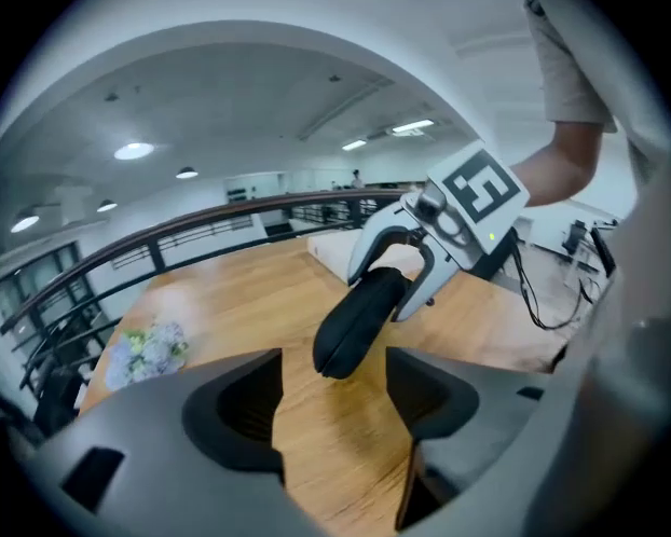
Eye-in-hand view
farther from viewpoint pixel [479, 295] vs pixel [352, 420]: pixel [479, 295]
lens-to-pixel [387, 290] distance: 17.6 cm
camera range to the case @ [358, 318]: 15.0 cm
